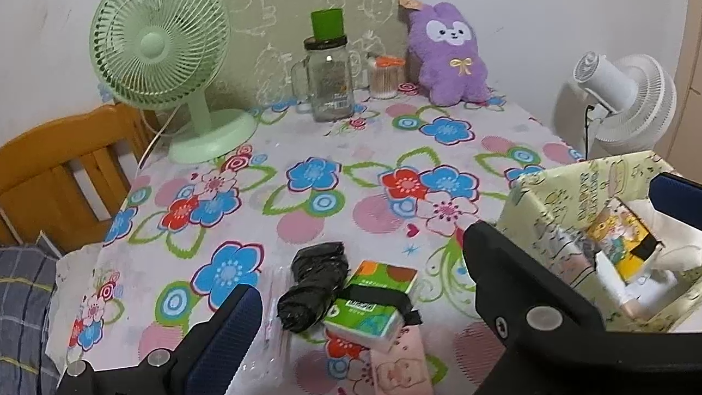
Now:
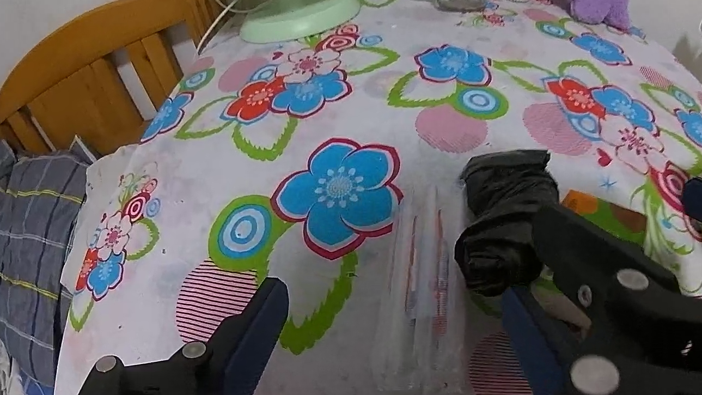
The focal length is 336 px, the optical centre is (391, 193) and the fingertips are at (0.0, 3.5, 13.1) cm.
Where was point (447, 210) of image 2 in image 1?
[284, 282]
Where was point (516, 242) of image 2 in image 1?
[300, 303]
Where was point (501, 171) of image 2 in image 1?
[313, 258]
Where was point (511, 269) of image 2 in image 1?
[299, 318]
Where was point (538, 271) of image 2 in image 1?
[315, 318]
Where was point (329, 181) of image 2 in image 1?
[223, 270]
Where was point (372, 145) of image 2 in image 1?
[249, 244]
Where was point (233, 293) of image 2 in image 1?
[169, 339]
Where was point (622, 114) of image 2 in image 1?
[444, 189]
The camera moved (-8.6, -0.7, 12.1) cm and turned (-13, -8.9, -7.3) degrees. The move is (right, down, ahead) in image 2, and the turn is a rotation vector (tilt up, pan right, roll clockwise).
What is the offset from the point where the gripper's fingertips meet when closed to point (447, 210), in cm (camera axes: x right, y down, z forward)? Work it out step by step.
In image 1: (284, 282)
Lens distortion: too large to triangulate
Depth: about 18.3 cm
Right of the camera = (x - centre x) * depth / focal length = (447 - 391) * 18.3 / 336 = 3.0 cm
Down from the camera = (y - centre y) * depth / focal length = (210 - 193) * 18.3 / 336 = 0.9 cm
Offset = (right, down, depth) - fingertips = (3.0, 0.9, 18.3) - (0.0, 3.5, 13.1) = (3.0, -2.6, 5.2) cm
Between the fingers? no
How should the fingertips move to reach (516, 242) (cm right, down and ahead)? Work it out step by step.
In image 1: (300, 303)
Lens distortion: too large to triangulate
Depth: about 12.6 cm
Right of the camera: about 4.9 cm
Down from the camera: about 1.9 cm
Offset = (right, down, depth) - fingertips = (4.9, 1.9, 12.6) - (0.0, 3.5, 13.1) = (4.9, -1.6, -0.5) cm
Between the fingers? maybe
